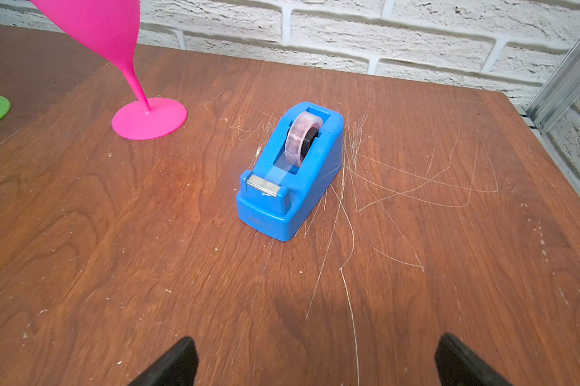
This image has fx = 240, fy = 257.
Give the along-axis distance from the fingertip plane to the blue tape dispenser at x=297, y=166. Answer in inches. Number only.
4.9

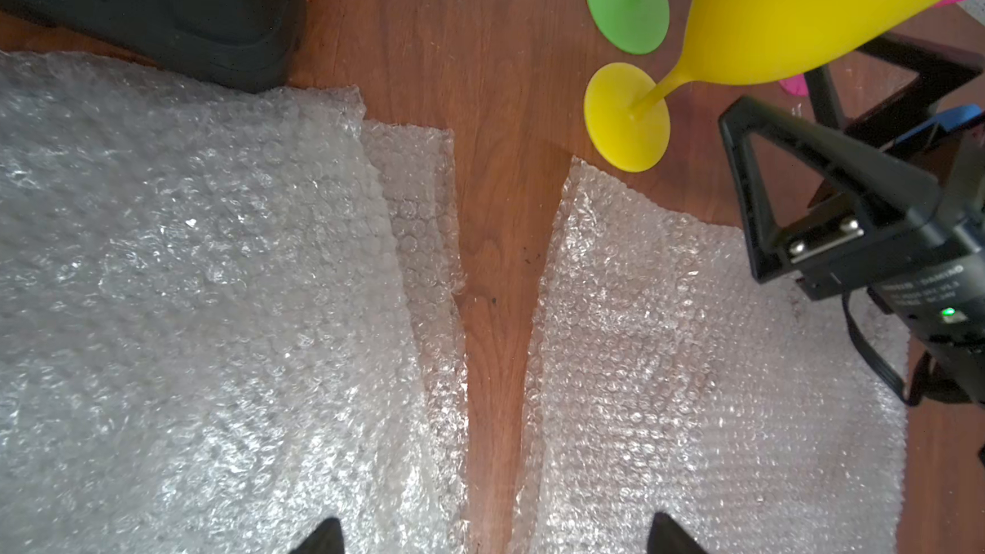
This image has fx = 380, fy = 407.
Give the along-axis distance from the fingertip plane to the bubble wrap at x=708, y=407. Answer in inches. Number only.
6.2

